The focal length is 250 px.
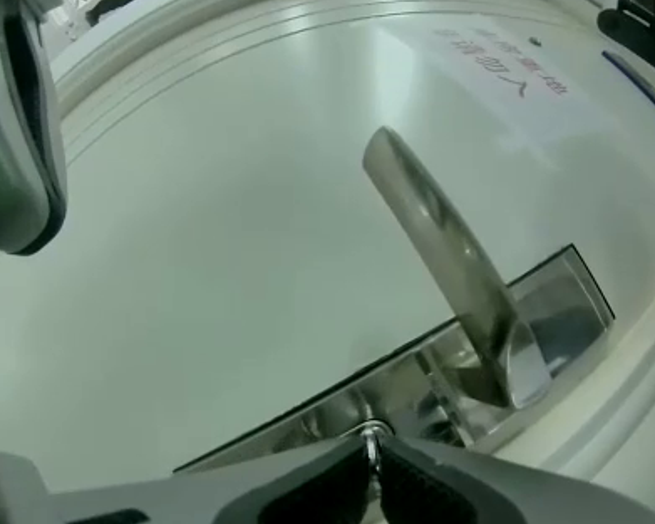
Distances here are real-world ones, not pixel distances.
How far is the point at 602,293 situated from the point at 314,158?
0.251 m

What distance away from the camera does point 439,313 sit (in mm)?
141

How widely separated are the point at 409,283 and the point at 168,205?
0.208 m

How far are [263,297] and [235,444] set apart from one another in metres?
0.092

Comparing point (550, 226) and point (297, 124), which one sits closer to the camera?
point (550, 226)

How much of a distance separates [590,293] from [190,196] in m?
0.324

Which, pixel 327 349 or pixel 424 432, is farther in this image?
pixel 327 349

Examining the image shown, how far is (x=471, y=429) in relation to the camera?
10.1cm

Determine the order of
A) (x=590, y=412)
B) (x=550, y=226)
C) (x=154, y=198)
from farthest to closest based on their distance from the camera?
(x=154, y=198) > (x=550, y=226) > (x=590, y=412)

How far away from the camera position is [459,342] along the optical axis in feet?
0.404

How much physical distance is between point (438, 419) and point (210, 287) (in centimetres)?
16.6

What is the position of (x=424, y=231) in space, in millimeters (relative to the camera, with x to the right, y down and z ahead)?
(38, -13, 97)

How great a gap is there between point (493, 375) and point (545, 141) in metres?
0.255

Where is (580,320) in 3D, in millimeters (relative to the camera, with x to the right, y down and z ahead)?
(171, 32, 118)

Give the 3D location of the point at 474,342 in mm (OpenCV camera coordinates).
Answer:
(56, 30, 83)

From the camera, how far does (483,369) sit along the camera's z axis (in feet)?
0.277

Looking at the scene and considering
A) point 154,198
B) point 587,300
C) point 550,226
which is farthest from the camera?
point 154,198

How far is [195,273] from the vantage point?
178 millimetres

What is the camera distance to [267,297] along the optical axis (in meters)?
0.162

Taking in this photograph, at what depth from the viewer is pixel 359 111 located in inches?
8.89

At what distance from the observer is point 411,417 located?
111 mm

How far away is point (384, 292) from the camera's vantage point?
15.2 cm

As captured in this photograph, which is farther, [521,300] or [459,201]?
[459,201]
